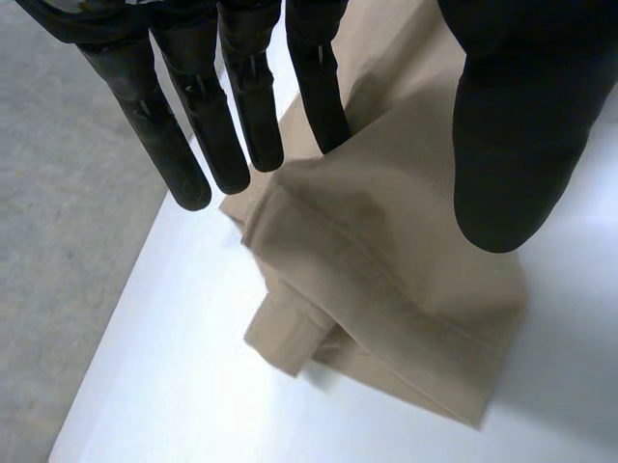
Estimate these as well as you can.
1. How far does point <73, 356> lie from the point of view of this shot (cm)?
63.4 cm.
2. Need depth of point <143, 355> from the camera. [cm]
49.5 cm.
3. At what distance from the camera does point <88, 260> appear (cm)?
63.9 cm.
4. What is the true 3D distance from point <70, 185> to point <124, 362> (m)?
0.304 m.
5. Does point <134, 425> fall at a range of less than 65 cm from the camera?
Yes.
